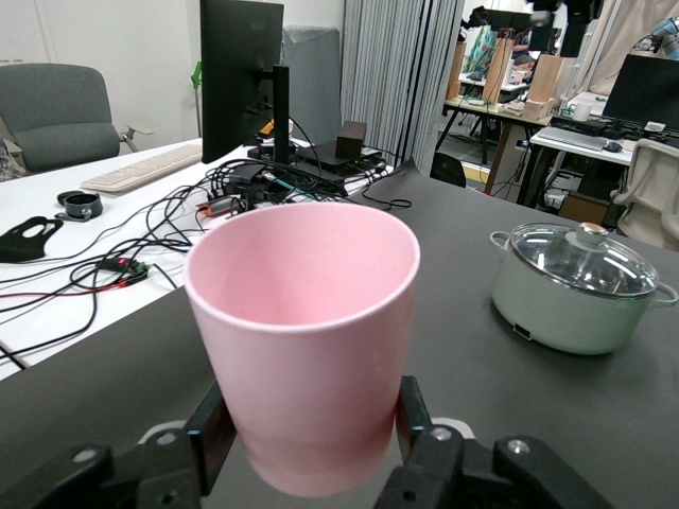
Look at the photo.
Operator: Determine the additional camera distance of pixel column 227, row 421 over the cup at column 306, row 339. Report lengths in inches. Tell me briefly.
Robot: 2.2 inches farther.
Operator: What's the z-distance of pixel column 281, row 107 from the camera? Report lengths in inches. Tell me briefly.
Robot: 41.6 inches or so.
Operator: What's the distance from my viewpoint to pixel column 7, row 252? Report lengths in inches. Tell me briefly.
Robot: Pixel column 7, row 252 sits about 30.5 inches away.
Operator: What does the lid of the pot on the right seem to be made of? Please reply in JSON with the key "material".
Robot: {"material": "glass"}
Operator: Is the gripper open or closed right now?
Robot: Open, around an object
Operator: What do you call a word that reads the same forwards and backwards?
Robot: A palindrome
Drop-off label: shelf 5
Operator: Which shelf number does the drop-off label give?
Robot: The drop-off label gives shelf 5.
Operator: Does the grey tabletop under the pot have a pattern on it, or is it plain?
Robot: The grey tabletop looks plain, with no obvious pattern.
